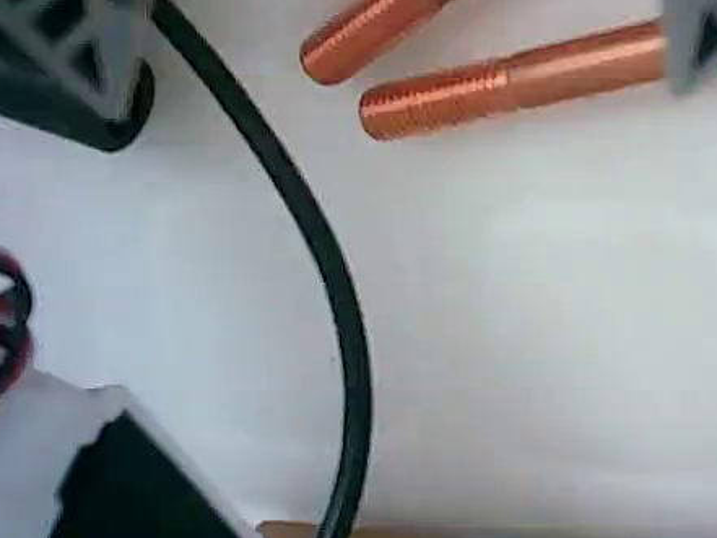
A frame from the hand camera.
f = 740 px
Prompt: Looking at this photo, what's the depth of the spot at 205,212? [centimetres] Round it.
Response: About 23 cm

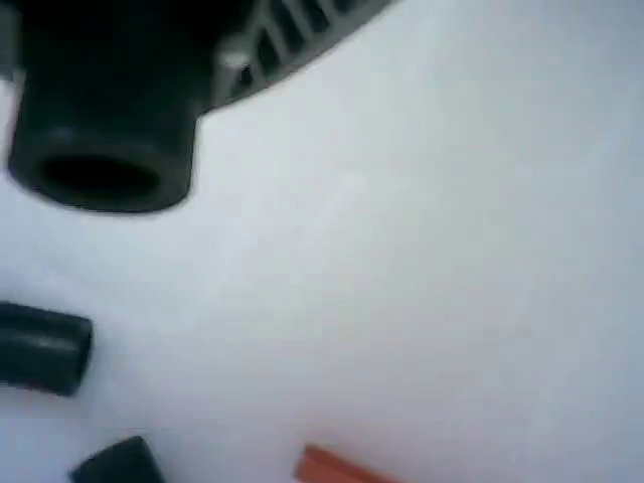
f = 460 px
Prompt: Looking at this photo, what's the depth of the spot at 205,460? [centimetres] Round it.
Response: About 24 cm

